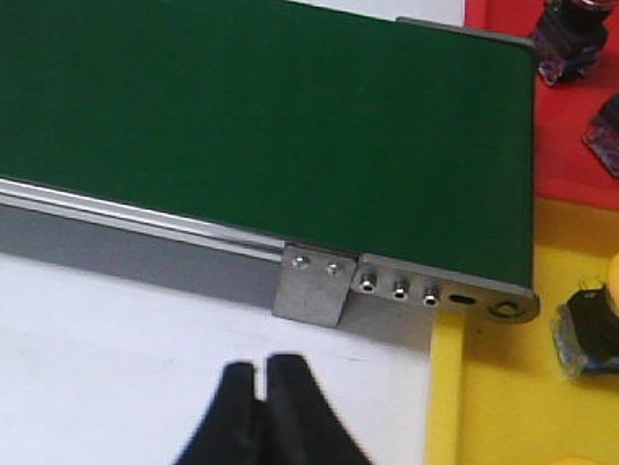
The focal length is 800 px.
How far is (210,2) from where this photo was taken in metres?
0.423

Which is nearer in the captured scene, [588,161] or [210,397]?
[210,397]

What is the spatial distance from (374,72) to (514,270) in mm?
125

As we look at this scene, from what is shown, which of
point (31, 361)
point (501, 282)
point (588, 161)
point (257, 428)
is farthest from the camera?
point (588, 161)

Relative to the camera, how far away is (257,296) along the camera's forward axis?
1.358 feet

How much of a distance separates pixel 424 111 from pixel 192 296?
0.494ft

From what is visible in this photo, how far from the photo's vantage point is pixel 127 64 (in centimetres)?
39.4

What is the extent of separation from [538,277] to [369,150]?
0.408 ft

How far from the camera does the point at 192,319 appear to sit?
0.403 metres

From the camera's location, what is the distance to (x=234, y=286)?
16.36 inches

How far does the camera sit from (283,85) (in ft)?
1.312

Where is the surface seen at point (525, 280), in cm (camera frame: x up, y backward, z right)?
(-2.1, -35.7, 9.3)

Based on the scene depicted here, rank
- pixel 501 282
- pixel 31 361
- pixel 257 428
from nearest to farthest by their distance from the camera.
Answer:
pixel 257 428 → pixel 501 282 → pixel 31 361

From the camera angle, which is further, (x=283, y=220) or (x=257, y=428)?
(x=283, y=220)

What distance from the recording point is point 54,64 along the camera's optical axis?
0.388 meters

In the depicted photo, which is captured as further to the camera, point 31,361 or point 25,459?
point 31,361

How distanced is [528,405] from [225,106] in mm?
207

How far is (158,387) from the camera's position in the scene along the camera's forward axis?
0.382m

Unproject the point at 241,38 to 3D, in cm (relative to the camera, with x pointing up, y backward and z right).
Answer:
(10.1, -41.3, -3.6)

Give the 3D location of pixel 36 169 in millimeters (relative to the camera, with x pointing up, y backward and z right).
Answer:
(28, -354, -123)

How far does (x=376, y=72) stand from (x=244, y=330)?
148 mm

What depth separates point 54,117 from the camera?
1.216ft

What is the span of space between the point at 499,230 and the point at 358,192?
66 millimetres
